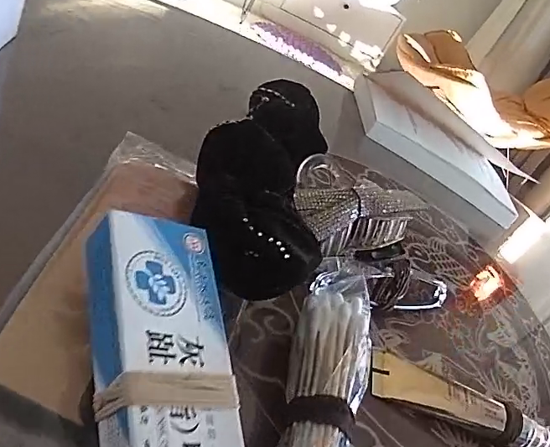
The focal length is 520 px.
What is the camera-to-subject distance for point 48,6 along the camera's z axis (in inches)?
15.78

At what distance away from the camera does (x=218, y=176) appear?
0.234 meters

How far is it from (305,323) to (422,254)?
0.611 feet

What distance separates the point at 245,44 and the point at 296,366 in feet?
1.382

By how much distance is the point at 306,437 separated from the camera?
0.558 ft

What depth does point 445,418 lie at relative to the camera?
24.4cm

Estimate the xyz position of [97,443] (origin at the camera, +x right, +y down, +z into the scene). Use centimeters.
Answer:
(-5.8, 7.2, 15.1)

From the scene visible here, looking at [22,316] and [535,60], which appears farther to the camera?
[535,60]

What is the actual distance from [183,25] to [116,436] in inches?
17.83

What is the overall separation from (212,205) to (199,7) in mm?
2496

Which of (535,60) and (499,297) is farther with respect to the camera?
(535,60)

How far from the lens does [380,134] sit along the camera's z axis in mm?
496

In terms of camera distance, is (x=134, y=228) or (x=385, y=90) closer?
(x=134, y=228)

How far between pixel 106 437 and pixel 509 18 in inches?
123.20

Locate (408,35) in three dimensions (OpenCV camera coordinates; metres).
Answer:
(0.667, -0.917, 2.321)

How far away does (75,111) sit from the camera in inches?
11.37

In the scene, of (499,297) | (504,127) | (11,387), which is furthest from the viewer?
(504,127)

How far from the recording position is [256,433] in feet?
0.615

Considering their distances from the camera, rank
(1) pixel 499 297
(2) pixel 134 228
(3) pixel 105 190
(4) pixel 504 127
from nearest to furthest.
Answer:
(2) pixel 134 228 < (3) pixel 105 190 < (1) pixel 499 297 < (4) pixel 504 127

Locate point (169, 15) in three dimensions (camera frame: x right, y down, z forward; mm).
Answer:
(-97, -221, 502)

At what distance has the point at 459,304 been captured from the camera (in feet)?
1.160

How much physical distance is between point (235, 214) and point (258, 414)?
3.15 inches

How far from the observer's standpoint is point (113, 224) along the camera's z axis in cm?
15.9
